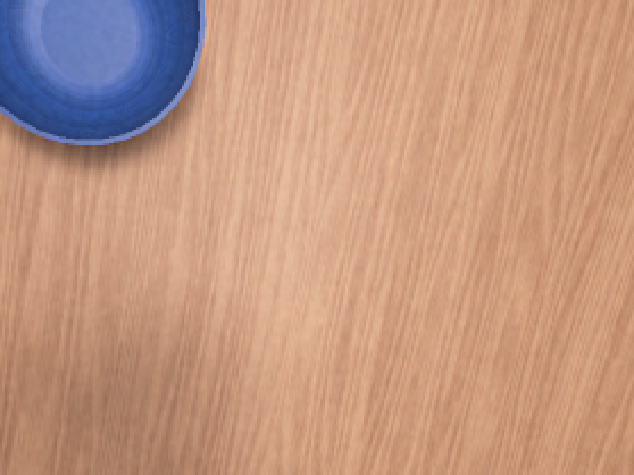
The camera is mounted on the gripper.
Query: How far from the camera would you say the bowl at (73, 5) is? No need to be exact. Use a full sentence.
Result: The camera sees the bowl at (73, 5) at a depth of 0.39 m.
Query: State how much farther from the camera the spot at (548, 292) is than the spot at (130, 444). No need to be exact. Use a full sentence.
Result: The depth offset of the spot at (548, 292) relative to the spot at (130, 444) is 0.06 m.
Query: At what distance from the camera does the spot at (537, 430) appear? No need to be exact. Tell me briefly.
Result: The depth at the spot at (537, 430) is 0.47 m.
Query: Depth reading at the spot at (237, 171)? No need to be exact. Use a full sentence.
Result: The z-distance from the camera to the spot at (237, 171) is 0.41 m.
